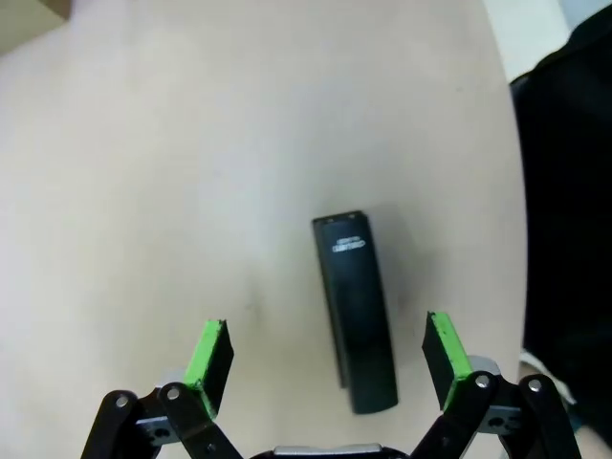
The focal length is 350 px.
[request] Find the real distance, not the image one, between the stapler at (356, 306) and the point at (356, 207).
[a] 6.7 cm
[b] 14.0 cm
[reply] a
[request] Please give distance of the point at (227, 195) from the point at (14, 175).
[a] 153.5 cm
[b] 18.6 cm
[c] 37.5 cm
[d] 75.9 cm
[reply] b
[request] Is the point at (14, 175) out past 10 cm from the camera?
[a] No
[b] Yes
[reply] b
[request] Quick one: depth of the stapler at (356, 306)?
[a] 17.9 cm
[b] 2.5 cm
[c] 9.3 cm
[d] 4.8 cm
[reply] a
[request] I'm trying to figure out if the point at (101, 420) or the point at (142, 199) is closer to the camera. Which?
[a] the point at (142, 199)
[b] the point at (101, 420)
[reply] b
[request] I want to know how far the point at (227, 195) is from the camera.
[a] 21.3 cm
[b] 11.3 cm
[reply] a
[request] Compute the depth of the point at (406, 134) in camera coordinates.
[a] 10.5 cm
[b] 21.4 cm
[reply] b
